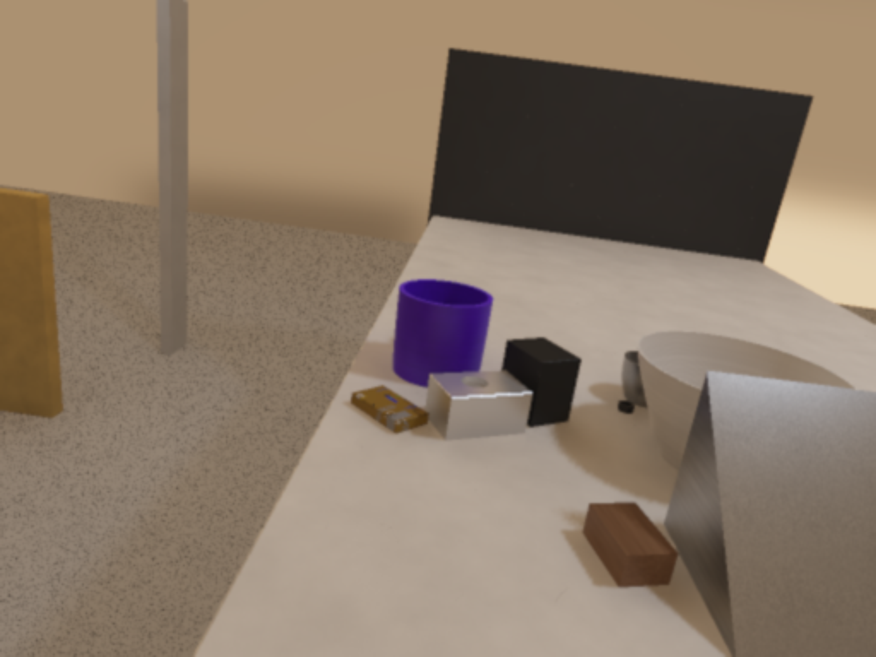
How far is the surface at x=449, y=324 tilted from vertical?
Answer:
About 1°
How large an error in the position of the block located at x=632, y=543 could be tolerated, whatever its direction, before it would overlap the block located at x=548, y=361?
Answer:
About 0.13 metres
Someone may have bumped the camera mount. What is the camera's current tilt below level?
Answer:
About 19°
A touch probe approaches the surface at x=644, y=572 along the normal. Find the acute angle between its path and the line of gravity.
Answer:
About 90°
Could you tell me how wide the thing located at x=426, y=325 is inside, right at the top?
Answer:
About 0.08 metres
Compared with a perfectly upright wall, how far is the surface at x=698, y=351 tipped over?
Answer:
About 20°
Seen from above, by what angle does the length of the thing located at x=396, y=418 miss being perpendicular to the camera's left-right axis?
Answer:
About 45°
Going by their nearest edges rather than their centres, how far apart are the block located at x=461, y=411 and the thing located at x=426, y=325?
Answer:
About 0.04 metres
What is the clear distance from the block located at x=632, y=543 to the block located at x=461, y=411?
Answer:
About 0.12 metres
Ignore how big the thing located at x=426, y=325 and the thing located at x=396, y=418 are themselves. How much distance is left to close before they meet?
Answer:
About 0.04 metres
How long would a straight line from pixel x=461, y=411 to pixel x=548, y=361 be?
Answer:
About 0.08 metres
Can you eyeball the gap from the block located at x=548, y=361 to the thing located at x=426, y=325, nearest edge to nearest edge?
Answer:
About 0.03 metres
